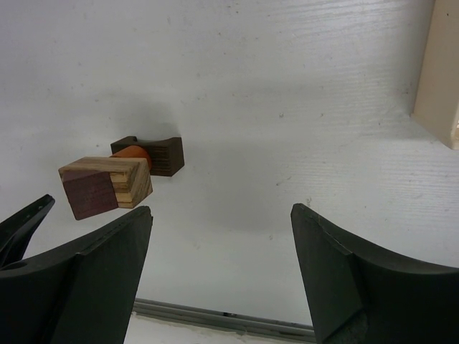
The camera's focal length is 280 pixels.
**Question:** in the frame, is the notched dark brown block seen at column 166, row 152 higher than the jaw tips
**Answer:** Yes

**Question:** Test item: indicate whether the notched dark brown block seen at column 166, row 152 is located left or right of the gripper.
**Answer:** Left

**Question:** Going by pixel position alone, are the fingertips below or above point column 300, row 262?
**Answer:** Above

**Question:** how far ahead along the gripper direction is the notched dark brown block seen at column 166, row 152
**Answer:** 3.6 in

